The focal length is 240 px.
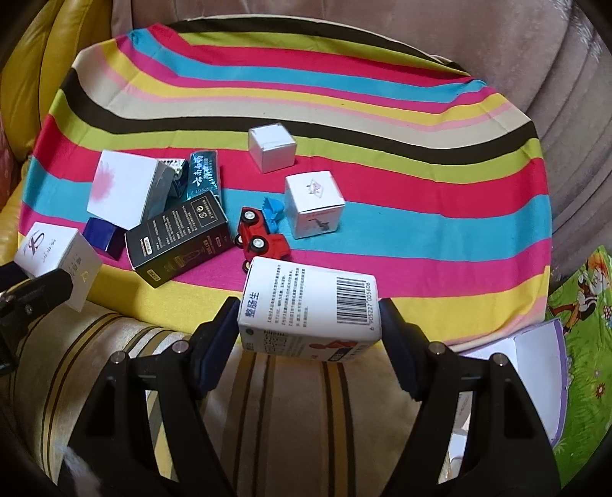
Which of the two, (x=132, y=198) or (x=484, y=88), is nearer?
(x=132, y=198)

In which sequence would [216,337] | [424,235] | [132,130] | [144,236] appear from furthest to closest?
[132,130]
[424,235]
[144,236]
[216,337]

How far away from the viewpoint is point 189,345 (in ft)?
0.239

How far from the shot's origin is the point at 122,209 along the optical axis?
0.156 metres

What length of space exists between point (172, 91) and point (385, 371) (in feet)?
1.784

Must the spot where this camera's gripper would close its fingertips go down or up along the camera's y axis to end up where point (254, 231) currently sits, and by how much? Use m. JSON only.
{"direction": "up", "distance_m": 0.041}

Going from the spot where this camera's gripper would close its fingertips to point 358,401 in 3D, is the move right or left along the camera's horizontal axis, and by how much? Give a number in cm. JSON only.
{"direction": "right", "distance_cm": 2.6}

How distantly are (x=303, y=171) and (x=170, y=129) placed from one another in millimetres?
216

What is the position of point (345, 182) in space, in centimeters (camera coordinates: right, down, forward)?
(4.0, -6.3, 26.2)

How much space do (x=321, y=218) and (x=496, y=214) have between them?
0.264m

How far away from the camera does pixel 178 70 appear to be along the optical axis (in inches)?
14.37

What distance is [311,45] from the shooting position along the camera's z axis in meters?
0.414

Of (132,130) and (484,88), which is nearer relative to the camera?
(132,130)

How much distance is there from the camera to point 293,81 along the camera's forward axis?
41.3 cm

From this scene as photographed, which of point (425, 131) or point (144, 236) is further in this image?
point (425, 131)

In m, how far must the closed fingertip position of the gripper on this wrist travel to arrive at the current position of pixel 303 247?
0.084

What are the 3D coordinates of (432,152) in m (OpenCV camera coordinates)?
(0.206, -0.144, 0.339)

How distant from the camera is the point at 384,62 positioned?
0.428 meters

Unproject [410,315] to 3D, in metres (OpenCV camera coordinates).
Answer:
(0.090, 0.069, 0.187)

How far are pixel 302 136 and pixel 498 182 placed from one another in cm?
31.1

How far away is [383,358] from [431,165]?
29.8 centimetres

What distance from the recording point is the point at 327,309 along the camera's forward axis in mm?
105

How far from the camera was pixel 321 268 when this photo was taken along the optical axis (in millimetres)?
120

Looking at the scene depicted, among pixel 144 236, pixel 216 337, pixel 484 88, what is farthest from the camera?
pixel 484 88

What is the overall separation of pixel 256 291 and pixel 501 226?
12.76 inches

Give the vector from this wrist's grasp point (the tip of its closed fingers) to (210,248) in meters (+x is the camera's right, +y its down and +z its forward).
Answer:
(-0.080, -0.029, 0.046)

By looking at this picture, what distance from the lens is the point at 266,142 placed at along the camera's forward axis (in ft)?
0.753
